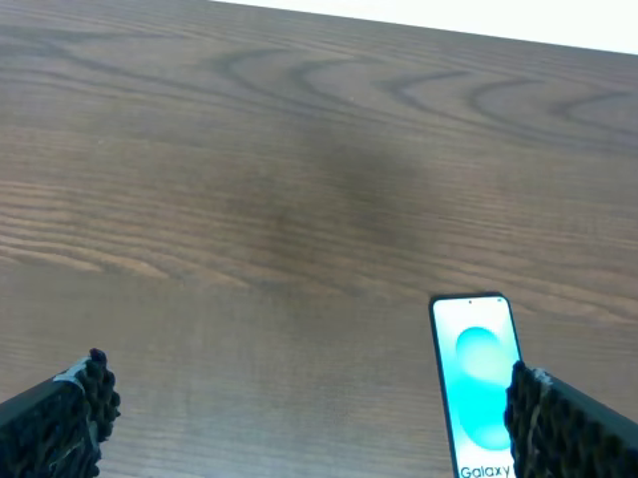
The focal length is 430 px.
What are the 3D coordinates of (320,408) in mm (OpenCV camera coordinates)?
(2, 143, 364)

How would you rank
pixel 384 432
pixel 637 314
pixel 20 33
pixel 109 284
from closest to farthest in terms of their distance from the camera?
pixel 384 432 < pixel 109 284 < pixel 637 314 < pixel 20 33

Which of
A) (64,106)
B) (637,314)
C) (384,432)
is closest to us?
(384,432)

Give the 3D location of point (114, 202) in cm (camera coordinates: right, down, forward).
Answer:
(-19.9, -3.6, 41.7)

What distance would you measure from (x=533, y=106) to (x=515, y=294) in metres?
0.235

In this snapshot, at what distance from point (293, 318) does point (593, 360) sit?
11.05 inches

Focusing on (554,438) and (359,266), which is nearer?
(554,438)

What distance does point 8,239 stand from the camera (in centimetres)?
39.4

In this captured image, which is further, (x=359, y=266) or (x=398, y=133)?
(x=398, y=133)

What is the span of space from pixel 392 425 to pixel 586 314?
220 millimetres

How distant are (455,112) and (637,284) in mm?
259

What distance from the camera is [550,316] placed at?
0.411m

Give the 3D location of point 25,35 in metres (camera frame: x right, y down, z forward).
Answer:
(-0.335, -0.233, 0.484)

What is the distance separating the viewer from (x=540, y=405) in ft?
0.294

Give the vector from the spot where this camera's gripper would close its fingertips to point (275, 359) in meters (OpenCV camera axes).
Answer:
(-0.036, 0.071, 0.281)

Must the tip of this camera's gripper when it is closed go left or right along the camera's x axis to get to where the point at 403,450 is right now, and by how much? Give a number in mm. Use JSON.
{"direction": "right", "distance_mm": 72}

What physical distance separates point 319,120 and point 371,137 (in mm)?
60

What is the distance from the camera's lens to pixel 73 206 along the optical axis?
0.412 meters

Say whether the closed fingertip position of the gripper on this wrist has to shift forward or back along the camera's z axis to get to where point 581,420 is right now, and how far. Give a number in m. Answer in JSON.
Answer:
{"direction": "back", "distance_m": 0.019}

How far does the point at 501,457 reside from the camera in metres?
0.357

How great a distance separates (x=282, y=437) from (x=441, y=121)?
365 mm

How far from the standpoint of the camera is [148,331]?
0.375 m

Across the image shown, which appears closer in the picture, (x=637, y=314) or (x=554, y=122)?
(x=637, y=314)

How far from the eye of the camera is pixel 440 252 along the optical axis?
42.6cm

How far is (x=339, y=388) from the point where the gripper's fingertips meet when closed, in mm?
293

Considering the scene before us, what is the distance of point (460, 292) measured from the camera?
41.3 centimetres

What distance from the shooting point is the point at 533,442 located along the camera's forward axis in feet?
0.300
